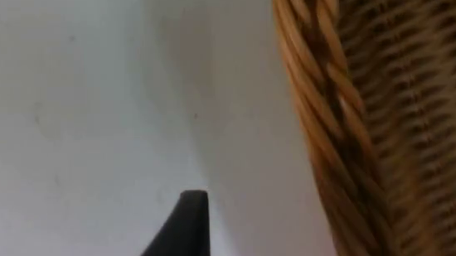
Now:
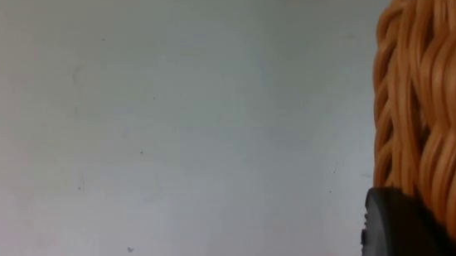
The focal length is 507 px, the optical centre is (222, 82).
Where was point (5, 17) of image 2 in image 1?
out of view
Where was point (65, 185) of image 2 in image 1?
out of view
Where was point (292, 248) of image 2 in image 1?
out of view
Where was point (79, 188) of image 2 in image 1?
out of view
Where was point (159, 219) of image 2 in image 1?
out of view
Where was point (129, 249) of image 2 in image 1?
out of view
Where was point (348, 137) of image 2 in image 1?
out of view
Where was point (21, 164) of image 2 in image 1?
out of view
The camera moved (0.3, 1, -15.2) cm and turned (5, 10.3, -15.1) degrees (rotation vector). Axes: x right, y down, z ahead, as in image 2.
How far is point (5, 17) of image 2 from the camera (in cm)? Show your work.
Same point in image 1: out of view, so can't triangulate
Depth by eye ~ 28.2 cm
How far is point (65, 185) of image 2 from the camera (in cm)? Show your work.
Same point in image 1: out of view, so can't triangulate
Depth by eye ~ 30.0 cm
